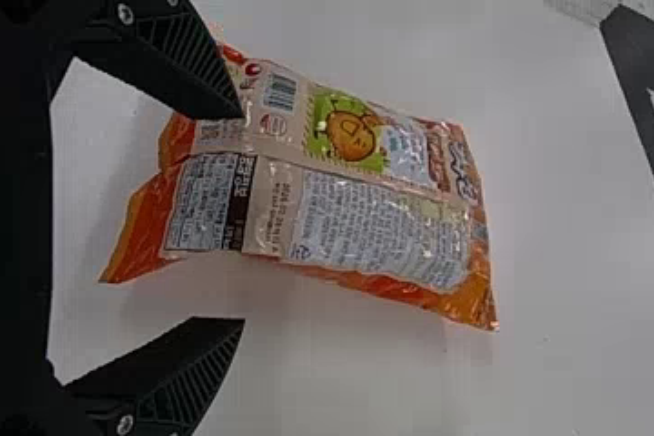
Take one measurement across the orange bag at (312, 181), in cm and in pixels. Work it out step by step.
True size: about 20.8 cm
Edge pixels: (160, 163), (481, 203)
Size in pixels = sqrt((481 - 160)^2 + (203 - 163)^2) = 323 px
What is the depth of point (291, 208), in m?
0.208
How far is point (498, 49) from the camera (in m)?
0.475
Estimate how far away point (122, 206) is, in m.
0.236
